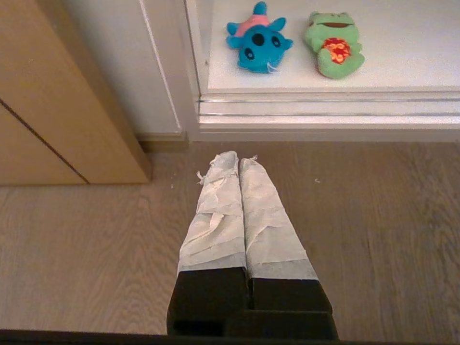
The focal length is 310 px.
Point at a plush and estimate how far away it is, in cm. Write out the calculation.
Location: (261, 44)
Opposite edges: (238, 56), (285, 24)
Size in the image = √((285 − 238)² + (56 − 24)²) = 57 px
Physical size ≈ 15.2 cm
Depth = focal length × physical size ÷ size in the image = 310 × 15.2 ÷ 57 = 82.7 cm
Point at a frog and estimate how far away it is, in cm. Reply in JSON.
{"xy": [332, 32], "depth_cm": 77.5}
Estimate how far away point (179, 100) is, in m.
0.701
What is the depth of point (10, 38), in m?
0.384
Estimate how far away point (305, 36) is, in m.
0.827
